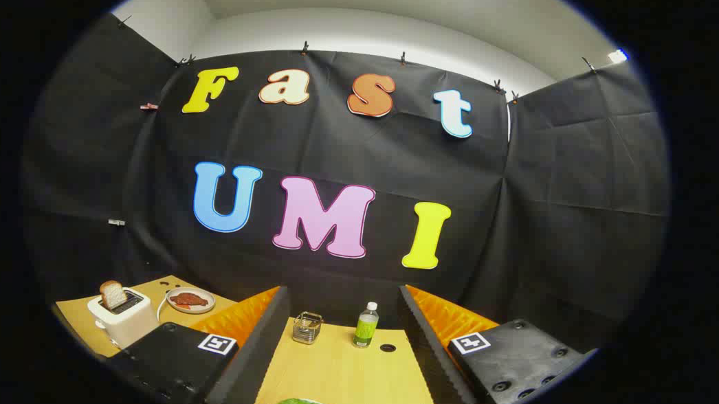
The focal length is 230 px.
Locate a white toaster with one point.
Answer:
(124, 316)

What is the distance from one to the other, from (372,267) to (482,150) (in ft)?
2.460

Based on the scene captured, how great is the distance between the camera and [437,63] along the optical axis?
1.009 meters

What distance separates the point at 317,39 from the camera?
97.3cm

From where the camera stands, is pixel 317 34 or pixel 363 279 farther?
pixel 317 34

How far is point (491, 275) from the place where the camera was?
81.1 cm

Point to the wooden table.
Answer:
[348, 374]

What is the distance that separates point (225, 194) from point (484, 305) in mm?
1223

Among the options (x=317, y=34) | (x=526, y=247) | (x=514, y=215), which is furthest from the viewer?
(x=317, y=34)

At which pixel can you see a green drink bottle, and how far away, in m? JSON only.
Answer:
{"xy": [366, 325], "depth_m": 0.569}

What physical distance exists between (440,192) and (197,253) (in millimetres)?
1067

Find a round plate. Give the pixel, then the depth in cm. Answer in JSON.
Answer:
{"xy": [191, 300], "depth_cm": 59.0}

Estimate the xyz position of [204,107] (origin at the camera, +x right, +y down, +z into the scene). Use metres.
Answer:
(-0.742, -0.523, 0.805)

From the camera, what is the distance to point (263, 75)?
83.7 centimetres

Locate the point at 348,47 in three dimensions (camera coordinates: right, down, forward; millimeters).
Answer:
(-46, -992, 979)

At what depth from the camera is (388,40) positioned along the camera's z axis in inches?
39.82

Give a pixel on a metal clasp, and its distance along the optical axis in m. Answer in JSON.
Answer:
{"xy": [306, 328], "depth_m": 0.575}

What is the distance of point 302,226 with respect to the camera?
0.804m

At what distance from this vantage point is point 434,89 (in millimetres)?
898

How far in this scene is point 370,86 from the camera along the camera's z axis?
888 millimetres

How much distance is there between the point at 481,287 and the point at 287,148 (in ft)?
3.460

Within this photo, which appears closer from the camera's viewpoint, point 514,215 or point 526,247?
point 526,247
